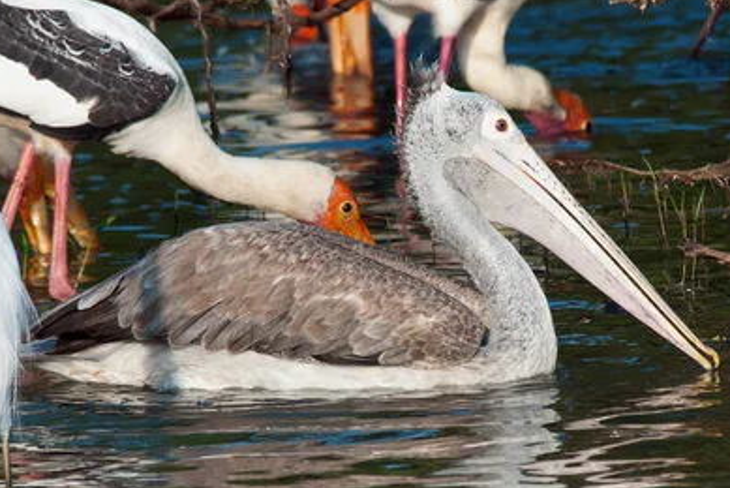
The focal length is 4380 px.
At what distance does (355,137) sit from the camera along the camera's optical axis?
81.1ft

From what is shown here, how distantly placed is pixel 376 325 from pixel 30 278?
213 inches

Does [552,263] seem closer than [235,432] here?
No

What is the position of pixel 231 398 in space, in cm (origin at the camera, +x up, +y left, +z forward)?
(-51, 44, 1455)

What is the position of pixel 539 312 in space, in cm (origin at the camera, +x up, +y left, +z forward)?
(-23, -59, 1474)

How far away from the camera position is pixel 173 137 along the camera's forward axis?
738 inches

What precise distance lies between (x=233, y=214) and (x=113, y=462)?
850cm

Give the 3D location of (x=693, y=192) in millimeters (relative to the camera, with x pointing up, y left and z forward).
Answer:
(245, -1558, 20809)

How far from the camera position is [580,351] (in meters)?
15.4

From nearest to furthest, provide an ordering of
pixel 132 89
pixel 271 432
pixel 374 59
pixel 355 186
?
pixel 271 432
pixel 132 89
pixel 355 186
pixel 374 59

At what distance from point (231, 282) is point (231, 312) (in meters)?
0.10

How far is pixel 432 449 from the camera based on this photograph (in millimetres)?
12706

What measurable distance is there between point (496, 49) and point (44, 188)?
16.9ft

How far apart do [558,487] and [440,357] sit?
3114 mm

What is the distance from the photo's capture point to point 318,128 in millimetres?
25341

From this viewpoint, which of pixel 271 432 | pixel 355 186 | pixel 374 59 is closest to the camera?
pixel 271 432

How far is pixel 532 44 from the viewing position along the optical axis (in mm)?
29882

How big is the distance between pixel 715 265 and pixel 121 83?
2538 millimetres

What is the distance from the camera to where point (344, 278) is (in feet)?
48.8

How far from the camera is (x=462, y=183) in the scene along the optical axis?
614 inches

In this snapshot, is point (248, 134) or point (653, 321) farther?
point (248, 134)

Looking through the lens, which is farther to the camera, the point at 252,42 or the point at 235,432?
the point at 252,42

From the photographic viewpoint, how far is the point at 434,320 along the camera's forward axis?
48.6 feet
